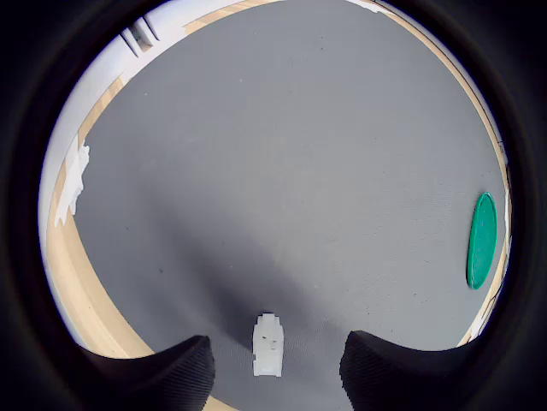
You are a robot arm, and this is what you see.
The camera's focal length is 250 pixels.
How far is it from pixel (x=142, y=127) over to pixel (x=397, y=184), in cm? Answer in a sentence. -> The distance of pixel (x=142, y=127) from pixel (x=397, y=184) is about 14.1 centimeters.
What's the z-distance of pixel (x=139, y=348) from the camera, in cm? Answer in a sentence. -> As far as I can tell, pixel (x=139, y=348) is 10.1 centimeters from the camera.
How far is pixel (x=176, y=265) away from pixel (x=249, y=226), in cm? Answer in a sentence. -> The real-world distance between pixel (x=176, y=265) and pixel (x=249, y=226) is approximately 4.1 centimeters.
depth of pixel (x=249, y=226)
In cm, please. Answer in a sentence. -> The estimated depth of pixel (x=249, y=226) from the camera is 10.5 centimeters.
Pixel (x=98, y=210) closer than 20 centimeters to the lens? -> Yes
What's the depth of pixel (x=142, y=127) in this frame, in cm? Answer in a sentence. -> The camera depth at pixel (x=142, y=127) is 10.6 centimeters.
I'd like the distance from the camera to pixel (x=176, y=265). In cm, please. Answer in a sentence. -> Pixel (x=176, y=265) has a depth from the camera of 10.4 centimeters.
